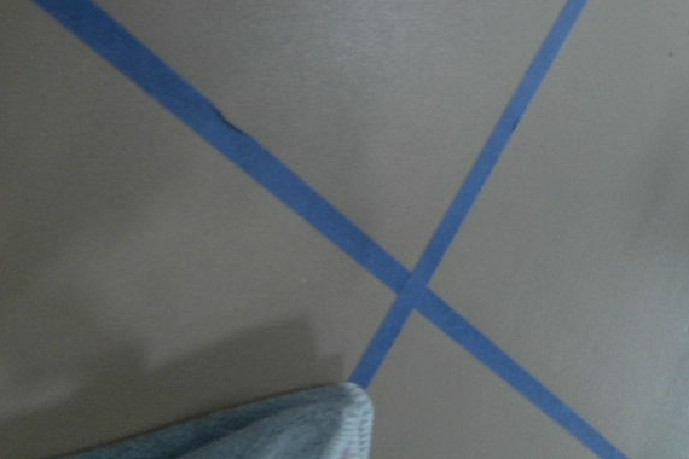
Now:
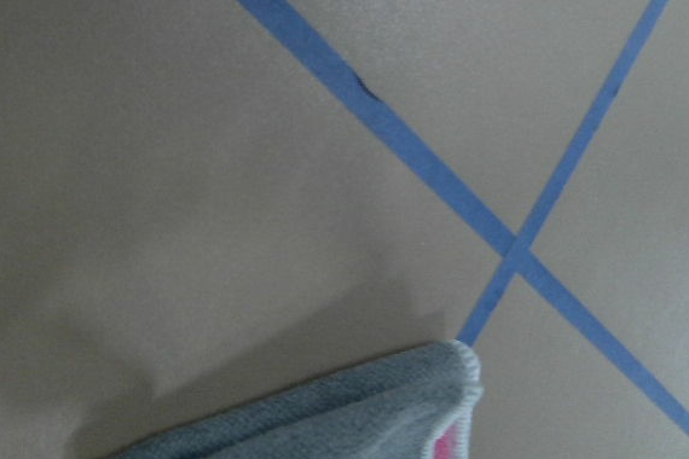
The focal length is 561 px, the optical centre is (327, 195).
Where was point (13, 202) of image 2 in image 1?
out of view
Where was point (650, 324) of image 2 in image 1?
[576, 361]
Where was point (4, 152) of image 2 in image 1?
out of view
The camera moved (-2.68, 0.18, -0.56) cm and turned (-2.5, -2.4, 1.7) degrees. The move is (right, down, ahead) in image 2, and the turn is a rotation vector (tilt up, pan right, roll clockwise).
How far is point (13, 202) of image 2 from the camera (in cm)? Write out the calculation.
In image 1: out of view, so can't triangulate
Estimated depth ≈ 14.3 cm
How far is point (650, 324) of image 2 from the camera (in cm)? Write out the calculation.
In image 1: (576, 361)
Lens distortion: small
Corrected for the turn = (576, 361) rotated by (2.5, 2.4, -1.7) degrees = (606, 330)
Parallax in x = 606 - 650 = -44 px
Pixels from centre = 606 - 327 = 279 px
Depth = (focal length · move right - pixels from centre · move ahead) / parallax = (561 · (-2.68) - 279 · (-0.56)) / (-44) = (-1503.48 - (-156.24)) / (-44) = -1347.24 / (-44) = 30.6 cm
